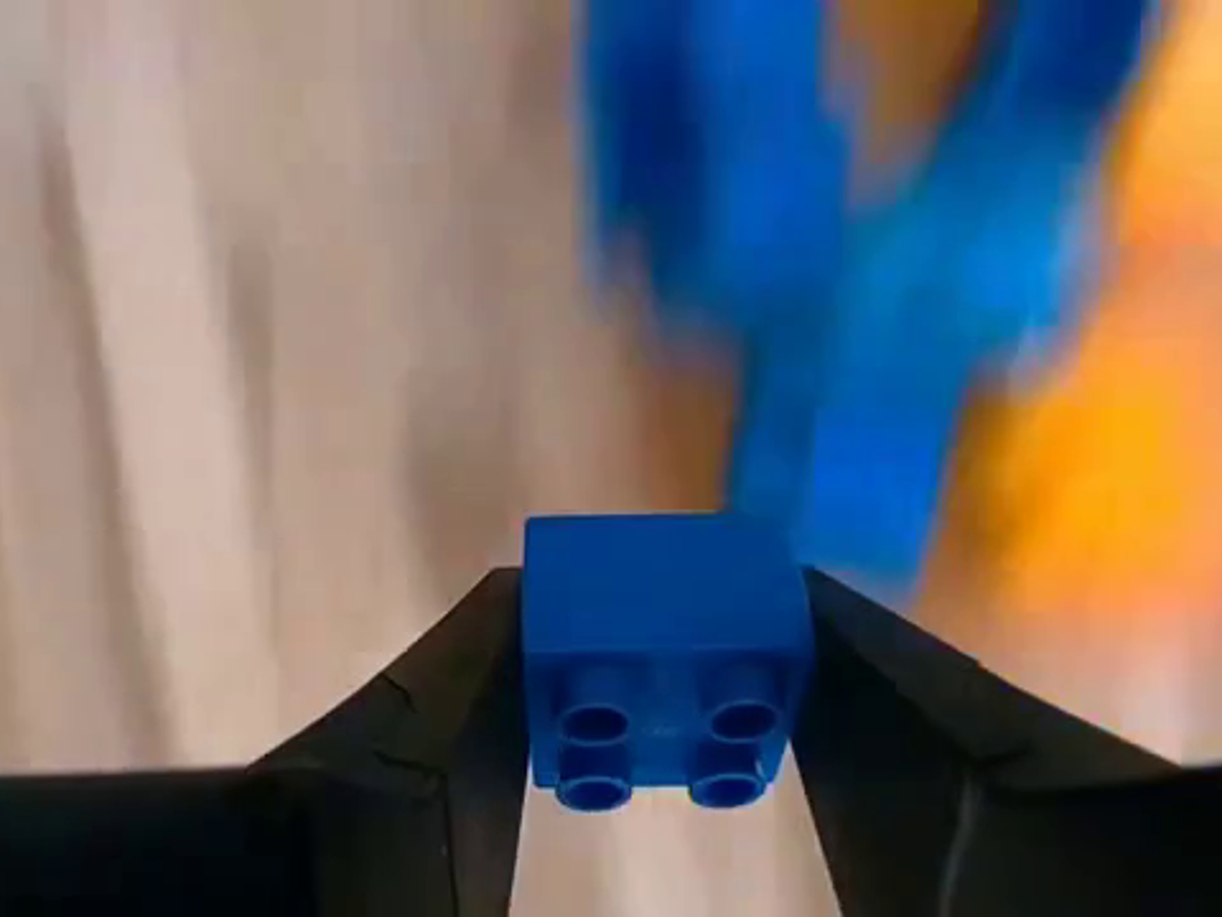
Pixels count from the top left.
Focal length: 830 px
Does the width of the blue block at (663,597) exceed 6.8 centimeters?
Nope
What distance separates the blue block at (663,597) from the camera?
Around 8.9 centimeters
